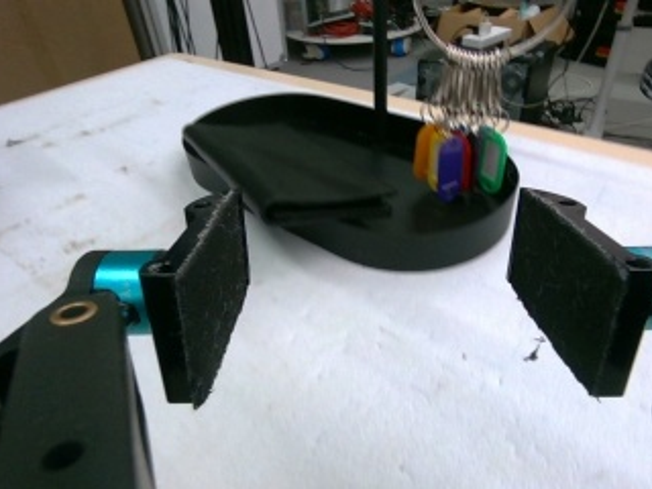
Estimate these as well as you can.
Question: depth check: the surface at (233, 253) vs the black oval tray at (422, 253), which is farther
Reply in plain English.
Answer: Between the surface at (233, 253) and the black oval tray at (422, 253), the greater distance from the camera belongs to the black oval tray at (422, 253).

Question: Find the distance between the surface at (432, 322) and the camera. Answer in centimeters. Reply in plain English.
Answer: From the lens, the surface at (432, 322) is about 24.0 cm away.

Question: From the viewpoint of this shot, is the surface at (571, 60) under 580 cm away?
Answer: Yes.

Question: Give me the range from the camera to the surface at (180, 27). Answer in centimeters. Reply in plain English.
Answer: The surface at (180, 27) sits 129.9 cm from the camera.

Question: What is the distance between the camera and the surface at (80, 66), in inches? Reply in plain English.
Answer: The camera is separated from the surface at (80, 66) by 70.1 in.

